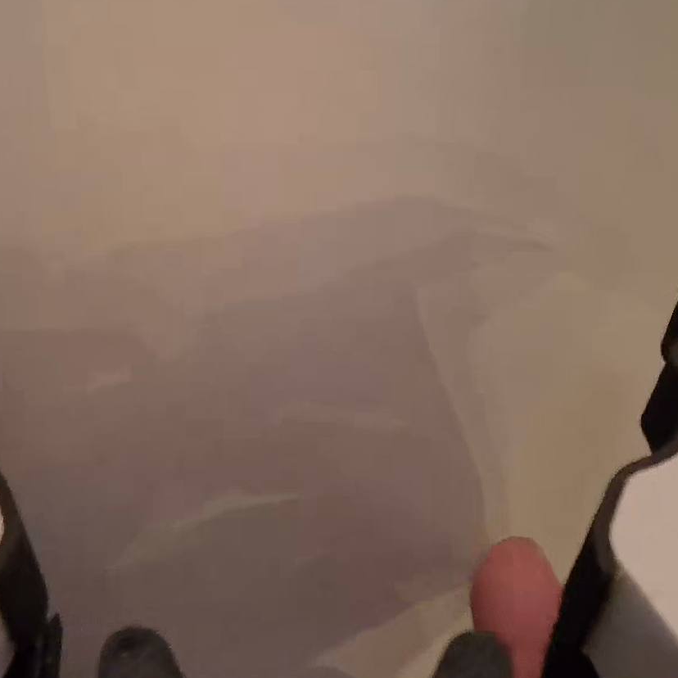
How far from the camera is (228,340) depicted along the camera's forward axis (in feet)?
0.508

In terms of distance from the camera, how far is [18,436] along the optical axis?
0.470 ft

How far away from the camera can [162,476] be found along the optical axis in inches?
5.73

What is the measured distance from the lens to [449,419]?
0.158m

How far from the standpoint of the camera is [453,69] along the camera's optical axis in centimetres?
18.1

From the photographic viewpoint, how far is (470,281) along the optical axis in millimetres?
167

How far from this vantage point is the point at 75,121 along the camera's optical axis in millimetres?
161

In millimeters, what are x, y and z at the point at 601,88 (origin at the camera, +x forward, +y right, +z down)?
(186, 74, -72)

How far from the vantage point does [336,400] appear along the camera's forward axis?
0.509ft

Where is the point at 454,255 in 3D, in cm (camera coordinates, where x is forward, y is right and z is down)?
(16.8, 2.9, -2.3)

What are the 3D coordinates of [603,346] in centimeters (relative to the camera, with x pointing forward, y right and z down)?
(16.8, 6.5, 0.1)

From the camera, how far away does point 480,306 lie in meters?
0.166
